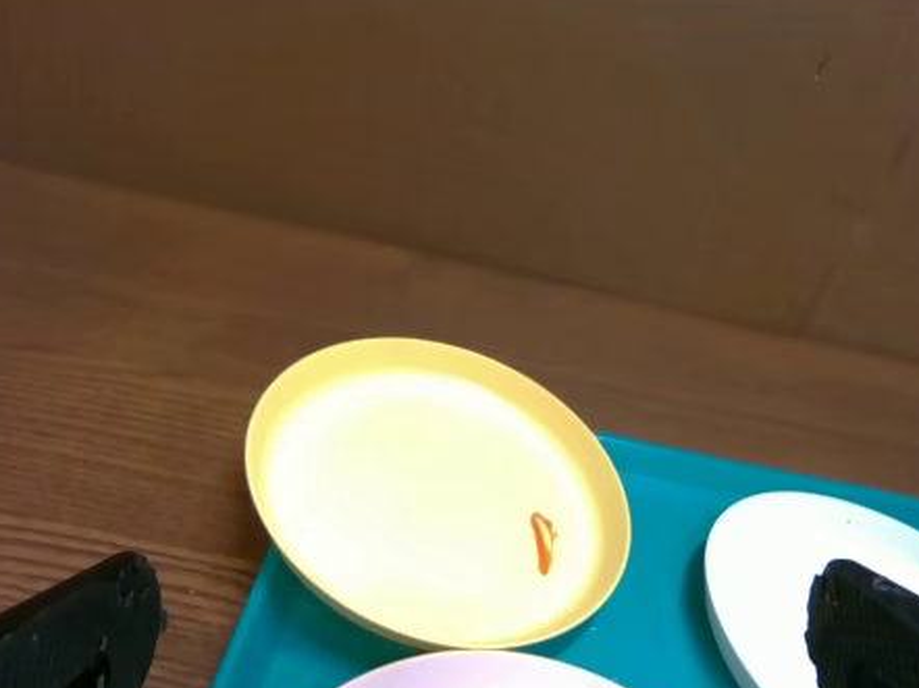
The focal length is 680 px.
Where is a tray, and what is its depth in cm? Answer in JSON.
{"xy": [300, 649], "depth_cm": 25.8}
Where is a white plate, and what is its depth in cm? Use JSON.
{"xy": [784, 533], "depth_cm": 36.3}
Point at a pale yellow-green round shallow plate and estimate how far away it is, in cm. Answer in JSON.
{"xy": [437, 493], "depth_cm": 33.5}
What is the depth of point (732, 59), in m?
0.517
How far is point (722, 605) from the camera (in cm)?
30.8
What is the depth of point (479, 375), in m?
0.386
